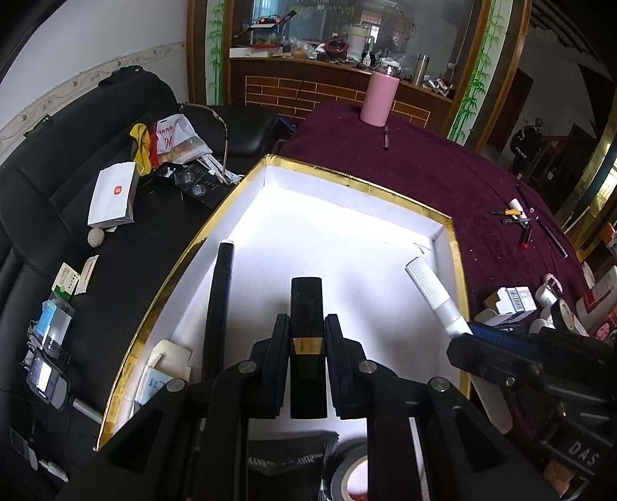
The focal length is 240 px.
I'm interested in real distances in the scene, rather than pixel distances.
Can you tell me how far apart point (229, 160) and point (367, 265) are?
0.891 meters

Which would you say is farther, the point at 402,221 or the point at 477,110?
the point at 477,110

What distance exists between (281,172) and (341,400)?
24.0 centimetres

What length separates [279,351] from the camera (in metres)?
0.088

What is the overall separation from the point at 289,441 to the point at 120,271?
684 mm

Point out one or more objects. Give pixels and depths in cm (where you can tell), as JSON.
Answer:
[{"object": "long black tube", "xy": [218, 305], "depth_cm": 16.5}, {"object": "black pouch", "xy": [285, 458], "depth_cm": 10.4}, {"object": "gold band", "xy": [308, 347]}, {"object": "pink flask", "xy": [380, 97], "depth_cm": 44.2}, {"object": "tape roll", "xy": [351, 476]}, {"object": "black sofa", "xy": [58, 216]}]

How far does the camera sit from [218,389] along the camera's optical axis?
0.065m

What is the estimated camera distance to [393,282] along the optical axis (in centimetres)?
22.2

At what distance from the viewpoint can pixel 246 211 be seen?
24.1 centimetres

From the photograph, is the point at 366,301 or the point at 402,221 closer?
the point at 366,301

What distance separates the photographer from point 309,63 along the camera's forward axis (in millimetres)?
848

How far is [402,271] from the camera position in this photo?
23.2 centimetres

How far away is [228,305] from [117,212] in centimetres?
69.8

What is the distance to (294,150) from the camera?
1.146 ft

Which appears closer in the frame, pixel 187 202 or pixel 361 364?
pixel 361 364

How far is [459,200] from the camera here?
14.06 inches

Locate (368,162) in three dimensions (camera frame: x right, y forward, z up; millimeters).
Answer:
(105, 371, 165)

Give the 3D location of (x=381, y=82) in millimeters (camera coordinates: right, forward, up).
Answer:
(168, 411, 404)
